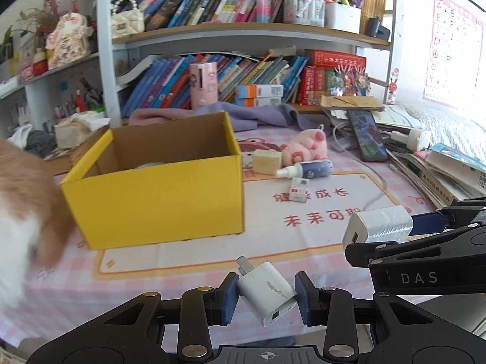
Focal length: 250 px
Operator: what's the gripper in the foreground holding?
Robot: a small white charger-like block
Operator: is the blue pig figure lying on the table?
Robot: The pig figure on the table is pink, not blue.
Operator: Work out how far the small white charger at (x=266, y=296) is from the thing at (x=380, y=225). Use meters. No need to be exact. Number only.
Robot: 0.11
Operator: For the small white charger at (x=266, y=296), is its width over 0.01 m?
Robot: yes
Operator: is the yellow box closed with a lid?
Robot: No, its top is open.
